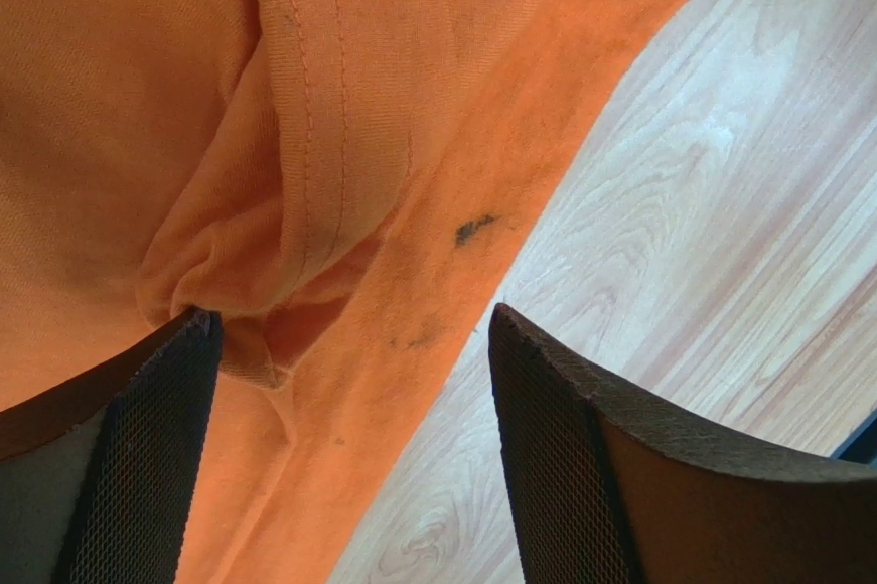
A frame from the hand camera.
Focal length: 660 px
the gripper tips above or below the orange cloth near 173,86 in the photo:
below
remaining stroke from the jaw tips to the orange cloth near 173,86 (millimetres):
24
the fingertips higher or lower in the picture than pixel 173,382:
higher
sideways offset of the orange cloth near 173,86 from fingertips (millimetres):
left: 36
